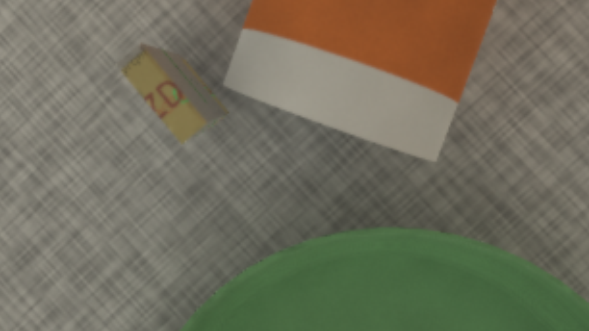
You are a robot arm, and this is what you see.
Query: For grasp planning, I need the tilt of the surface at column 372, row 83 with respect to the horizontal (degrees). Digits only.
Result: 8
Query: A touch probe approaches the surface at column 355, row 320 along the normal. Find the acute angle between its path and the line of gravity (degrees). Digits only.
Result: 0
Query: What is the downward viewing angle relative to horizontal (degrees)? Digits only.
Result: 83
